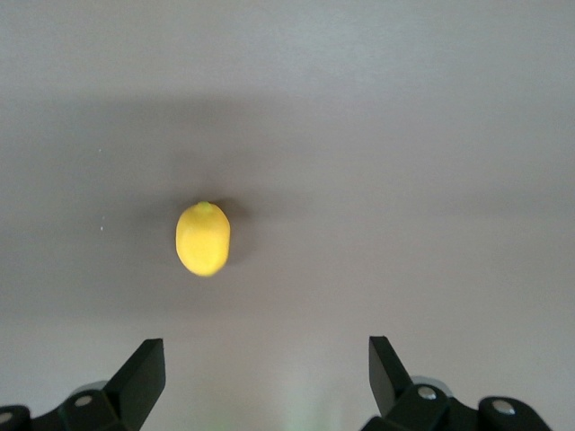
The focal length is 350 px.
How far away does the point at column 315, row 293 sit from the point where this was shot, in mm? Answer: 478mm.
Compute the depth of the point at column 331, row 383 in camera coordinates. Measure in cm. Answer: 54.3cm.
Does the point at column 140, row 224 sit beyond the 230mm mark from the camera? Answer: Yes.
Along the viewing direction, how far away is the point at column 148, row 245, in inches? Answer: 17.3in.
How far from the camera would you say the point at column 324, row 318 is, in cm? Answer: 49.4cm.
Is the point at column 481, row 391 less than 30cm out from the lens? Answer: No.
